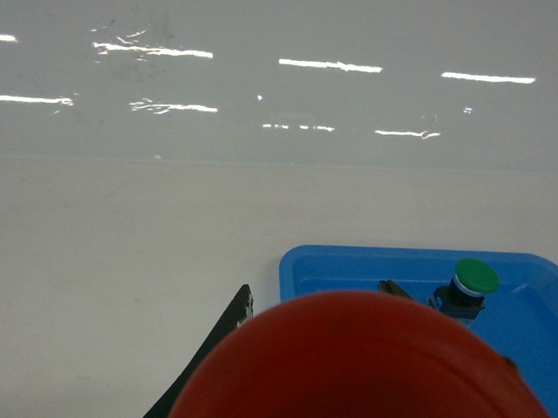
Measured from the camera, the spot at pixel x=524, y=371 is 33 cm away.
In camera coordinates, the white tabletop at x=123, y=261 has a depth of 38 cm.
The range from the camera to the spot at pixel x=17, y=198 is 43 cm.
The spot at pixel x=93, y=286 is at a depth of 35 cm.
